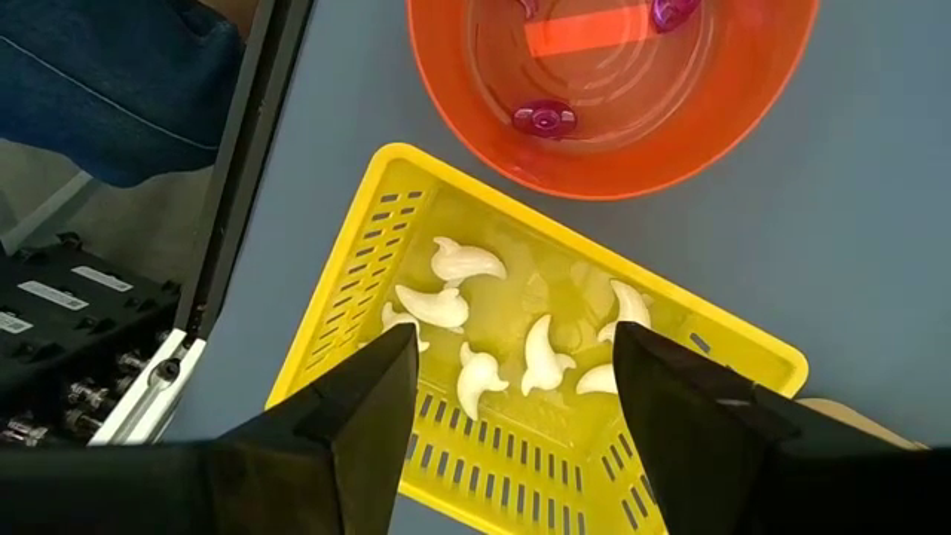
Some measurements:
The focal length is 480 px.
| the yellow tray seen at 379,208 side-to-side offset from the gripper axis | left 0.04 m |
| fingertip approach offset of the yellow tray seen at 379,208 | 0.06 m |
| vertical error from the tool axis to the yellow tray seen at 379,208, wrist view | up 0.02 m |
